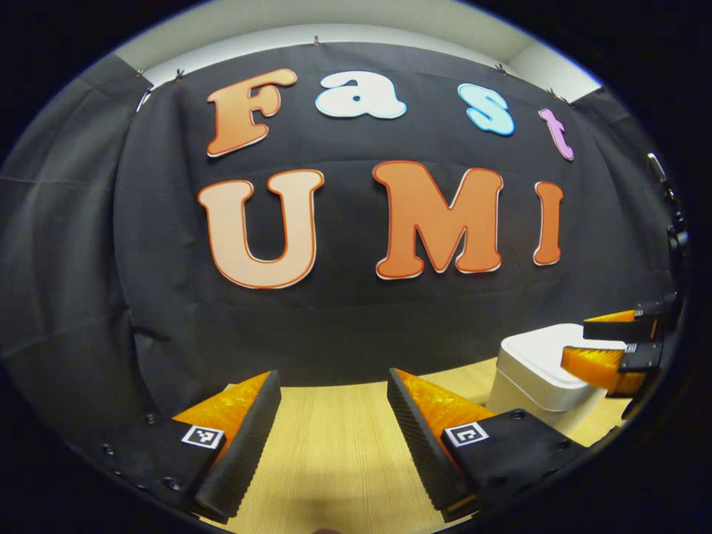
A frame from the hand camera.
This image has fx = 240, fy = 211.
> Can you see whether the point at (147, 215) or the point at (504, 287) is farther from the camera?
the point at (504, 287)
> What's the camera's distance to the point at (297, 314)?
roughly 0.556 meters
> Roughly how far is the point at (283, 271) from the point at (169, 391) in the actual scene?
roughly 0.512 meters
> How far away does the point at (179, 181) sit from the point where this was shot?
roughly 0.475 meters
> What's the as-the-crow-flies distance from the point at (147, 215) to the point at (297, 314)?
roughly 0.507 meters
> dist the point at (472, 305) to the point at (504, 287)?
roughly 0.124 meters
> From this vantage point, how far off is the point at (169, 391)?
roughly 0.404 meters
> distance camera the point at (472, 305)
roughly 0.606 meters
